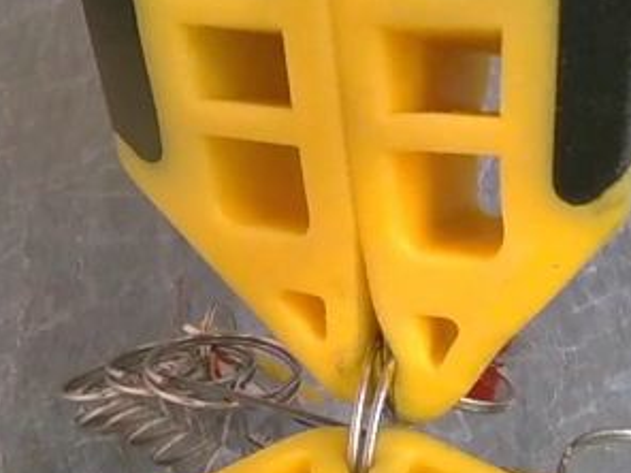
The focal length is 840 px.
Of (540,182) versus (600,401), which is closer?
(540,182)

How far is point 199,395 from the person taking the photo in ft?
0.888

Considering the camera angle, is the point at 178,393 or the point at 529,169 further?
the point at 178,393

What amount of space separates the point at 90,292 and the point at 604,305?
0.173 m

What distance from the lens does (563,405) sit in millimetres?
256

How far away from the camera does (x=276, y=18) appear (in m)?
0.074

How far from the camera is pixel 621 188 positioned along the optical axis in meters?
0.070

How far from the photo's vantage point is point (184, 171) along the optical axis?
8.7cm

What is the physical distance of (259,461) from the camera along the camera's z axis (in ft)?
0.277

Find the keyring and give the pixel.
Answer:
(363, 414)

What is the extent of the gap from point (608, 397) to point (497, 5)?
213 millimetres

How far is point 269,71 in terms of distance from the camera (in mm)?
87

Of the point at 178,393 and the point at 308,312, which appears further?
the point at 178,393

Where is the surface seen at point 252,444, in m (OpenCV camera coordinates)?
(-0.019, 0.063, 0.263)

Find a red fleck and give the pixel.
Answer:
(482, 388)

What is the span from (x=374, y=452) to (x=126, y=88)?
0.044m

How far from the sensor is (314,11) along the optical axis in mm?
72

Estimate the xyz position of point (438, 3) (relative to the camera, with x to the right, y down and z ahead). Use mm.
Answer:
(10, -19, 67)
